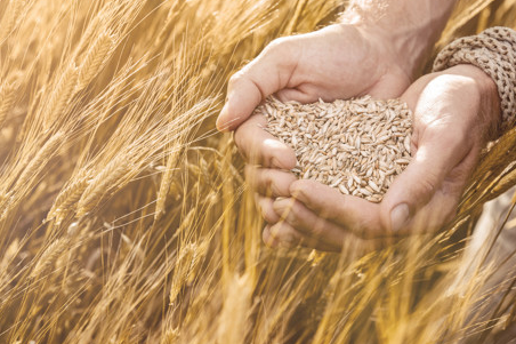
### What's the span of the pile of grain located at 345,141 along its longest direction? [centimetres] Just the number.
9.6

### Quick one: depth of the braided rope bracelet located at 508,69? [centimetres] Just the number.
47.4

